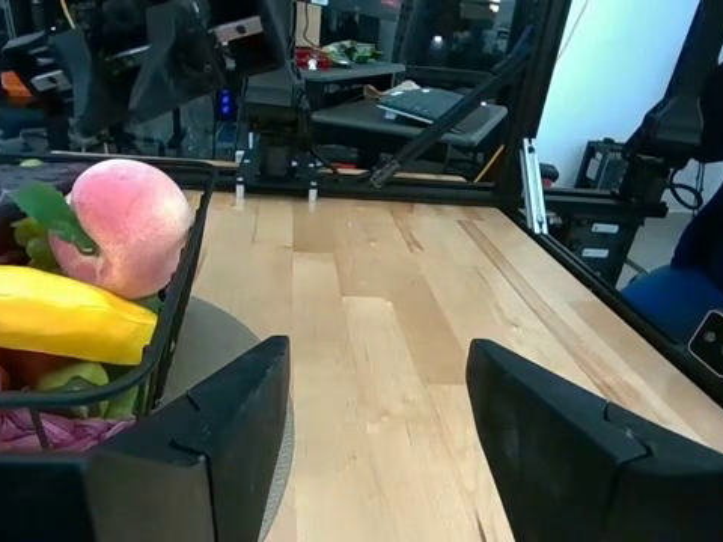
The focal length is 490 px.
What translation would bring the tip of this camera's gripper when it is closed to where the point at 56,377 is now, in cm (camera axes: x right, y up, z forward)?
(-15.5, -3.3, 12.1)

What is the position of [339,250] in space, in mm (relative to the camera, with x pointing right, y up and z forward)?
(-28, 26, 615)

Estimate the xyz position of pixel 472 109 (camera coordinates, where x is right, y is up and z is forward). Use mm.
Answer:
(167, 246, 749)

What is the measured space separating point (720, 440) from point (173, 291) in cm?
39.2

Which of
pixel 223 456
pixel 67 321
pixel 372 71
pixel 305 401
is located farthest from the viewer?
pixel 372 71

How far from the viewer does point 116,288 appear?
0.25 meters

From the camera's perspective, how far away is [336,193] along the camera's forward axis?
0.80 metres

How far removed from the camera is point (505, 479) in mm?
88

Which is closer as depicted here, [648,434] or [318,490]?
[648,434]

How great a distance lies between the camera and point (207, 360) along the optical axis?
1.252ft

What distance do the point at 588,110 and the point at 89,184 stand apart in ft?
5.98

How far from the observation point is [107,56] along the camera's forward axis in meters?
0.31

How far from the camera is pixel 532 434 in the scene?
0.256 feet

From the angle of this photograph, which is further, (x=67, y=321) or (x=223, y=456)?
(x=67, y=321)

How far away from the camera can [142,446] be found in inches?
2.31

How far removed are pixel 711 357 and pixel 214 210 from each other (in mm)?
599

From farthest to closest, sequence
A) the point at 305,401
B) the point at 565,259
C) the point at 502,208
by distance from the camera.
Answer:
1. the point at 502,208
2. the point at 565,259
3. the point at 305,401

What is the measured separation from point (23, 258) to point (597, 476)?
0.31m

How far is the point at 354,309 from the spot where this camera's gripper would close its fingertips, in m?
0.38

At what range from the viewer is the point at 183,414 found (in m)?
0.07

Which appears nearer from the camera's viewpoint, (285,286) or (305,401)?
(305,401)

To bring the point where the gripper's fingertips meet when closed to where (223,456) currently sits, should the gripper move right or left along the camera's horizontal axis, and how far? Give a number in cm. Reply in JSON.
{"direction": "left", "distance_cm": 2.3}

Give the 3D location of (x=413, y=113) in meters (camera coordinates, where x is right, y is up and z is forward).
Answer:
(0.122, 0.374, 1.166)

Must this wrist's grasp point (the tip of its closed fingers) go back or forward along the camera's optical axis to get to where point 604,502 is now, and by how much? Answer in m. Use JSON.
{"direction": "back", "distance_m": 0.049}

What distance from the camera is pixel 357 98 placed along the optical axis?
148.3 cm

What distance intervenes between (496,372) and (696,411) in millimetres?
397

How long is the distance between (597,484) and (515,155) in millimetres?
783
